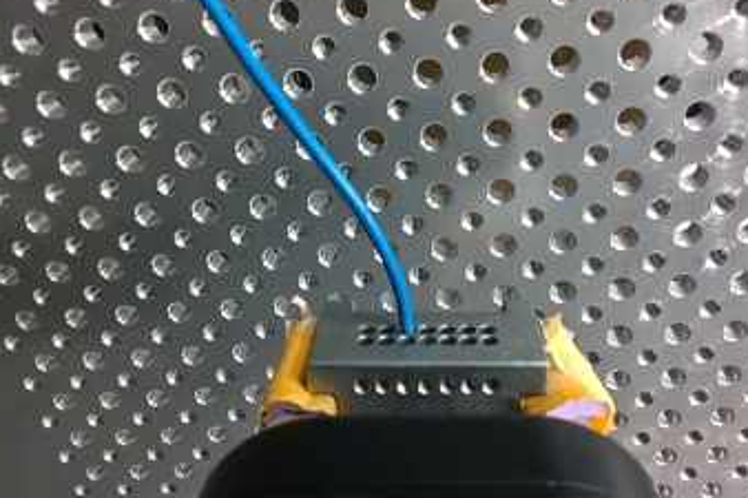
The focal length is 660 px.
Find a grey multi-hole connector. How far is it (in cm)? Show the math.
Location: (456, 370)
Opposite edges: (313, 358), (545, 358)
Size in pixels = 545 − 313 = 232 px
Actual size ≈ 4.3 cm
Depth = focal length × actual size ÷ size in pixels = 660 × 4.3 ÷ 232 = 12.2 cm
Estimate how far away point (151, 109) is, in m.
0.212
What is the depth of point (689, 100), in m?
0.201
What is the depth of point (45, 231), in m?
0.235
